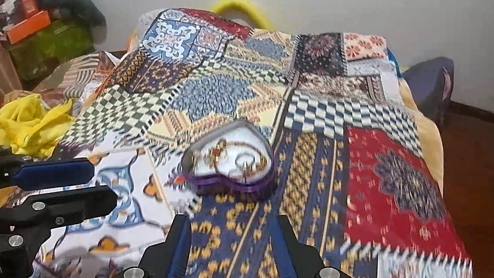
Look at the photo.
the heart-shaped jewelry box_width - 0.10 metres
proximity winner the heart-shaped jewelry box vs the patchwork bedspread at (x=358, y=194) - the patchwork bedspread
